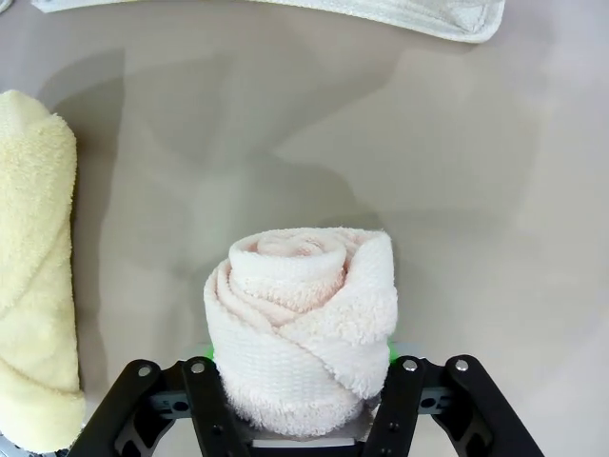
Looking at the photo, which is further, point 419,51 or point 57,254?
point 57,254

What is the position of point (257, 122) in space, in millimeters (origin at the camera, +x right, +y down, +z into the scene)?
(-21, -50, 146)

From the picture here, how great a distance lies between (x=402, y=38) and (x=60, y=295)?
22.0cm

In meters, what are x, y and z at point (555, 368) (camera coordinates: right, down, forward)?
(0.147, 0.079, 0.153)

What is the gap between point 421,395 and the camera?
0.285 feet

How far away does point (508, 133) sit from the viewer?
131 millimetres

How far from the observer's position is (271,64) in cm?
13.9

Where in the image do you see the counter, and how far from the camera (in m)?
[457,190], 0.141 m

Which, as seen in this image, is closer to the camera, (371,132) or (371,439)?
(371,439)

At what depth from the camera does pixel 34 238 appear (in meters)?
0.13

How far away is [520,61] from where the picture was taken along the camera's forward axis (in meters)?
0.12

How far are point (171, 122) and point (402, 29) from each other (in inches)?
4.54

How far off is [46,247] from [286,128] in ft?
0.43

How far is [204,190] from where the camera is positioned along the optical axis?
0.16 metres

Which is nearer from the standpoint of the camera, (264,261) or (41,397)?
(264,261)

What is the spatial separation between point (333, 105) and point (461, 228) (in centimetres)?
7.9

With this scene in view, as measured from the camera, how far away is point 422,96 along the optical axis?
0.13m

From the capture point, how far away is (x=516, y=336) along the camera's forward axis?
15.2 centimetres
